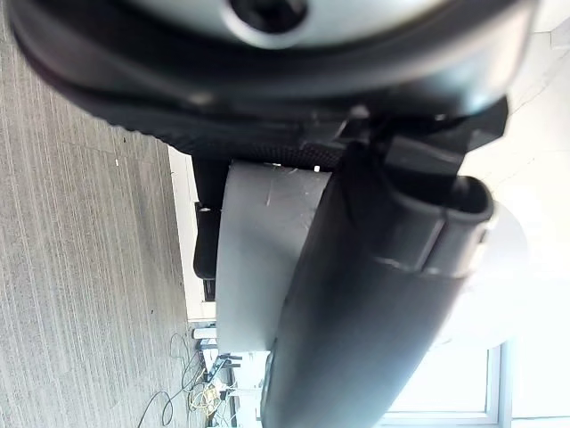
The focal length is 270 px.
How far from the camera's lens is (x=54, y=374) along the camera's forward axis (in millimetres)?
835

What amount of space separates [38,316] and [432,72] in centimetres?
114.3

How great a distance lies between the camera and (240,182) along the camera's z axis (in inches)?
3.91

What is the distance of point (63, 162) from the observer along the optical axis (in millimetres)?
935

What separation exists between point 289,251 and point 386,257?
0.048m

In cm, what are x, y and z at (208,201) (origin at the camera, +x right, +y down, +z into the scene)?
(-4.1, -1.0, 12.5)

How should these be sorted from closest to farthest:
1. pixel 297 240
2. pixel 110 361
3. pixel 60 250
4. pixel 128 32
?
pixel 128 32, pixel 297 240, pixel 60 250, pixel 110 361

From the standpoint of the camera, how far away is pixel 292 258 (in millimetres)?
94

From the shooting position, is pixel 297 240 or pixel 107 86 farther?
pixel 297 240

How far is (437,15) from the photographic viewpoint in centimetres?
3.9

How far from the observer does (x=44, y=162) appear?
87.0 cm

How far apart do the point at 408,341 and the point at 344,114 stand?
0.050 meters

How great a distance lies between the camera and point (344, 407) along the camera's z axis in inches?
2.87

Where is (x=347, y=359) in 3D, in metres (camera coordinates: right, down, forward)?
(0.012, 0.033, 0.065)

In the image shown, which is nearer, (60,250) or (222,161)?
(222,161)

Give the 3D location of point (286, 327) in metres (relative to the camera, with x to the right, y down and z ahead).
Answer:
(-0.003, 0.029, 0.077)

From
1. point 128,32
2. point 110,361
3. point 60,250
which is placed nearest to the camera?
point 128,32

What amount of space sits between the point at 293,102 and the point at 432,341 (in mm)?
59

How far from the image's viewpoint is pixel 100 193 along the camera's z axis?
1.078 metres

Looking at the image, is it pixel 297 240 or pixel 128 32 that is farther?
pixel 297 240

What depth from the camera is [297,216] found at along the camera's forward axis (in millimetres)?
96

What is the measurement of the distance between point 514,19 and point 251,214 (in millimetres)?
79
